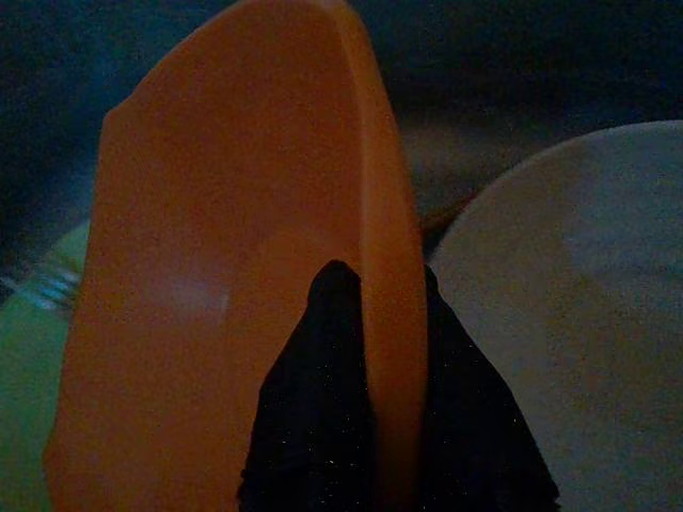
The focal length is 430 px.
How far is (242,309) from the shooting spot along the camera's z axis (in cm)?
18.0

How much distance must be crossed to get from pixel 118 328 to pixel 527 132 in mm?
243

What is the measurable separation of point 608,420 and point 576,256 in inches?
2.58

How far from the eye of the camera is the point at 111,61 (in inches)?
9.88

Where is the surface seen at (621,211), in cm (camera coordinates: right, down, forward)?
(11.3, -1.5, 17.0)

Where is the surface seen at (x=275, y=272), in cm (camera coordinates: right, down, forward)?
(-2.5, 0.9, 16.5)

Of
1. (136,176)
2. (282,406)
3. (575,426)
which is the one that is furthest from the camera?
(136,176)

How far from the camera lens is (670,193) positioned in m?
0.16

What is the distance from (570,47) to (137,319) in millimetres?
258

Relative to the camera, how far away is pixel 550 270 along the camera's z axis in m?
0.18

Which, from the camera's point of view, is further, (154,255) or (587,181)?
(154,255)

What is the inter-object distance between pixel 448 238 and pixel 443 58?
0.383 feet

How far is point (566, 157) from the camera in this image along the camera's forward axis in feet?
0.57

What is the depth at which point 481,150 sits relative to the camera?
252mm

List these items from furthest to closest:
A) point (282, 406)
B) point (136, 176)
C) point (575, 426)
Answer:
point (136, 176)
point (575, 426)
point (282, 406)

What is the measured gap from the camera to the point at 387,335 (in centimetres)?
6.4

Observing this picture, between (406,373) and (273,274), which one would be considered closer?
(406,373)

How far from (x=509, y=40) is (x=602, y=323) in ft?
0.50

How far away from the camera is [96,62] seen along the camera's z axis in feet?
0.81

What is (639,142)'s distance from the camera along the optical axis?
0.16 metres

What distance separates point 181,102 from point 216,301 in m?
0.09

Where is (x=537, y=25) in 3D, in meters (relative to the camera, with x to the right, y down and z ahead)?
(0.101, -0.115, 0.218)

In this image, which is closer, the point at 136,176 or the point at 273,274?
the point at 273,274
